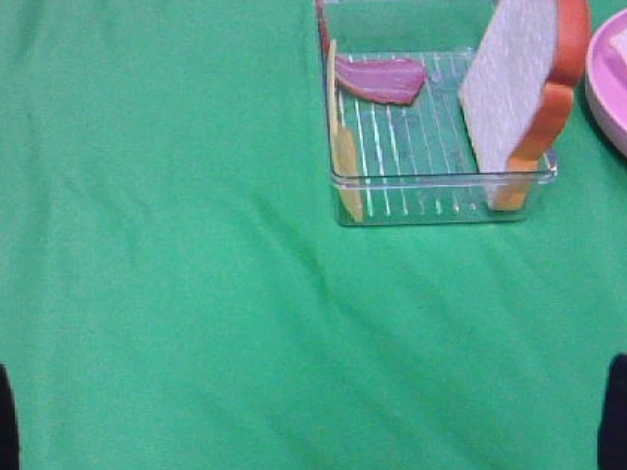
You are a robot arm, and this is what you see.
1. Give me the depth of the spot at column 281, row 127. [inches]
20 in
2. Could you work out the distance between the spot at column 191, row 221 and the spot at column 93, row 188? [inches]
3 in
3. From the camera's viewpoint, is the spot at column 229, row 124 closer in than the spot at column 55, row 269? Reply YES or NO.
NO
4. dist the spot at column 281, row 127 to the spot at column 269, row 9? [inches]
6 in
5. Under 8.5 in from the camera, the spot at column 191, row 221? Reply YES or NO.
NO
